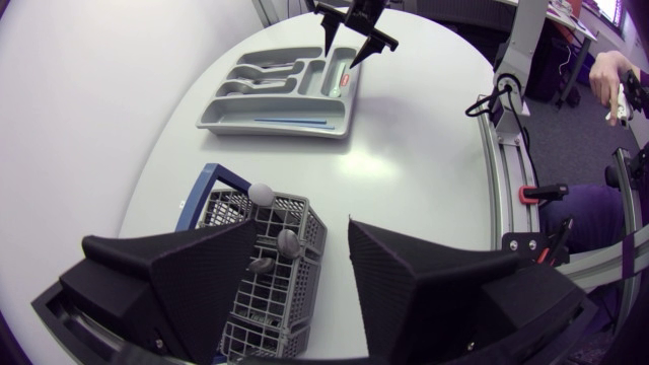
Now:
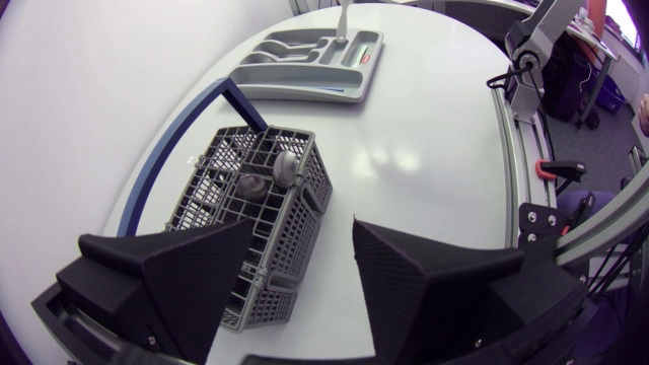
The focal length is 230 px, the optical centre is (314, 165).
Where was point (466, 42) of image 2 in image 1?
[445, 48]
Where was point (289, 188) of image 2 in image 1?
[294, 258]
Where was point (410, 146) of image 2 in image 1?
[396, 179]
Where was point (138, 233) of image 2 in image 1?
hidden
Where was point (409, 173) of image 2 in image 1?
[397, 208]
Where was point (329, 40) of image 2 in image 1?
[305, 62]
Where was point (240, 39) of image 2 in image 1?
[211, 56]
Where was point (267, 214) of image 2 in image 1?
[278, 283]
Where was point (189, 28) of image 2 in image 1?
[158, 57]
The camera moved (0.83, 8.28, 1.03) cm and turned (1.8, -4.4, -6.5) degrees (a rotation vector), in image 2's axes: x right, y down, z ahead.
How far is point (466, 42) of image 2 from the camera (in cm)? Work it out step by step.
Same point in image 1: (445, 48)
Lens distortion: too large to triangulate
Depth ≈ 46.9 cm
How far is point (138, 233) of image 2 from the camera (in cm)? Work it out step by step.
Same point in image 1: hidden, so can't triangulate
Depth ≈ 40.0 cm
